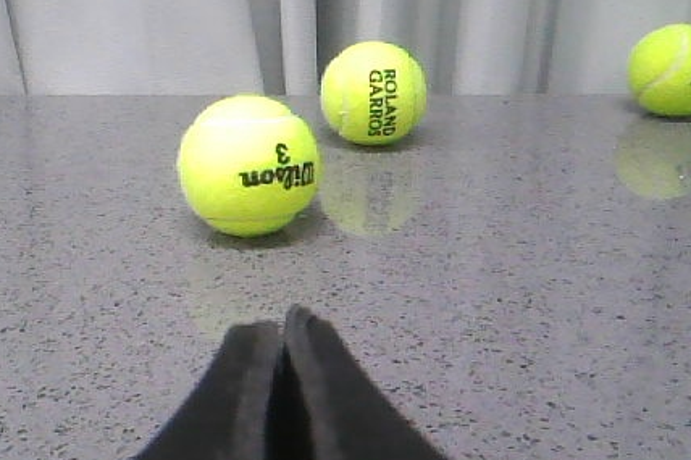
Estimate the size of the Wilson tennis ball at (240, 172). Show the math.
True span ~ 6.5 cm
Edge pixels: (198, 215), (297, 116)
Span in pixels = sqrt((297 - 198)**2 + (215 - 116)**2) = 140 px
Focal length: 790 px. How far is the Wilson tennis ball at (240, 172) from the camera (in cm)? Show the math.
Distance from the camera = focal length * true span / span in pixels = 790 * 6.5 / 140 = 36.7 cm
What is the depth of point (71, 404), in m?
0.268
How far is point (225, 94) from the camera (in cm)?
65.8
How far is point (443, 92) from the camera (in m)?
0.661
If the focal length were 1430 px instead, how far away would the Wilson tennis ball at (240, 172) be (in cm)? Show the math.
Distance from the camera = focal length * true span / span in pixels = 1430 * 6.5 / 140 = 66.4 cm
